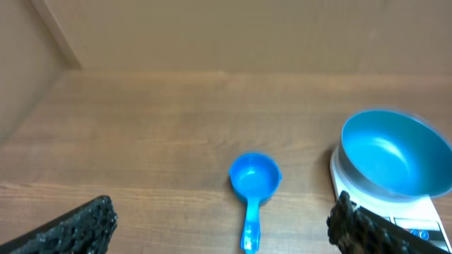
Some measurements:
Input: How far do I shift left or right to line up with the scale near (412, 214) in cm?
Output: Right: 30.7 cm
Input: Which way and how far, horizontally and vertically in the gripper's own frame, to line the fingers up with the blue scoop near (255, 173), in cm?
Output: Right: 5.5 cm; down: 20.6 cm
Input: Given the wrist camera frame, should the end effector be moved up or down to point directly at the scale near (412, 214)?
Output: Down
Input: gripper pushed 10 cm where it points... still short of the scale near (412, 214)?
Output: Yes
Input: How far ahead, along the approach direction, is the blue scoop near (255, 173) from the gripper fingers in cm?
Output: 29.1 cm
